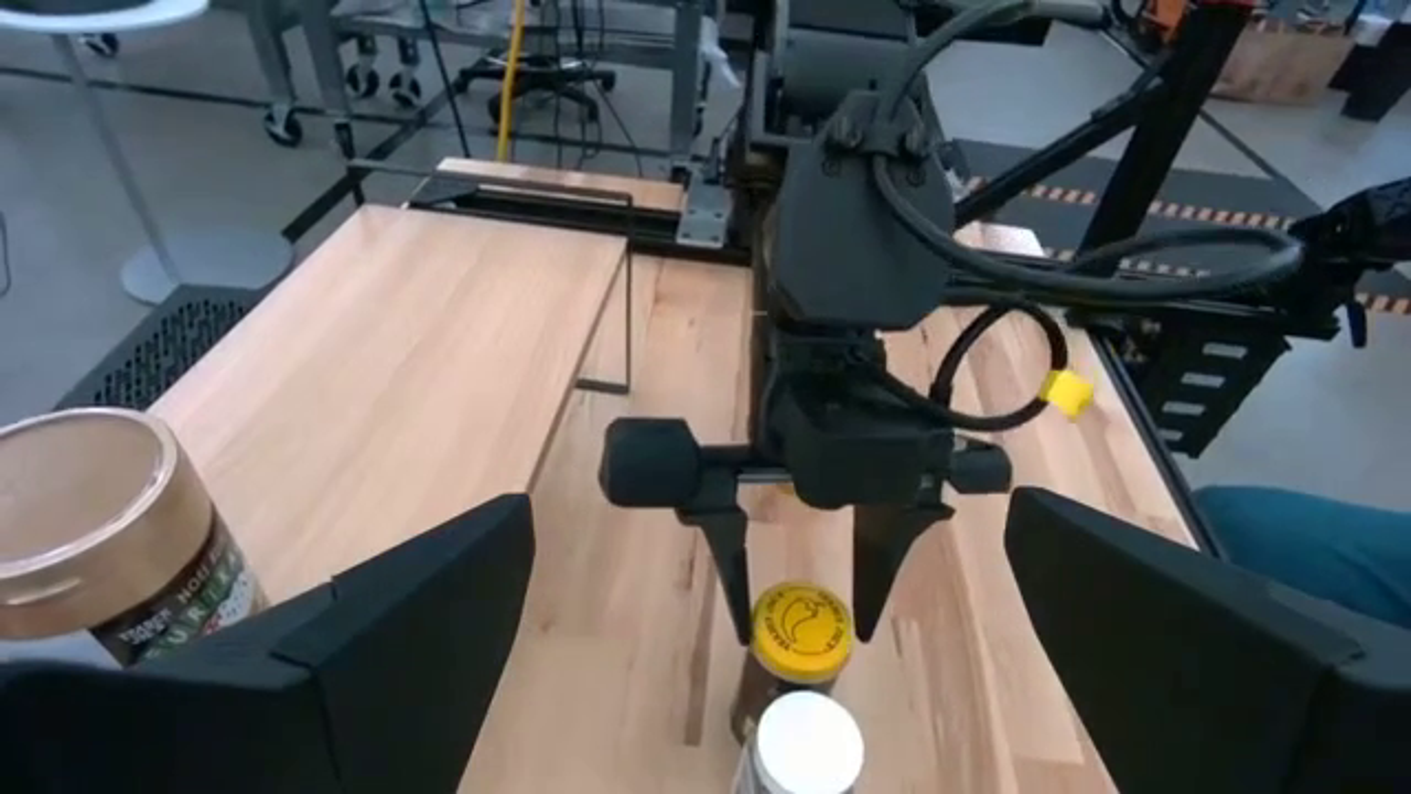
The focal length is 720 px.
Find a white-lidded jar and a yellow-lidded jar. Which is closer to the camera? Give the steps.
White-lidded jar: pixel (801, 759), depth ~ 29.2 cm
Yellow-lidded jar: pixel (801, 642), depth ~ 33.1 cm
Compare the depths: 29.2 < 33.1
Closer to the camera: white-lidded jar
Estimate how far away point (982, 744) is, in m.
0.41
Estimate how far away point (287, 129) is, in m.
2.51
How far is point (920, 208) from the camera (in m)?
0.23
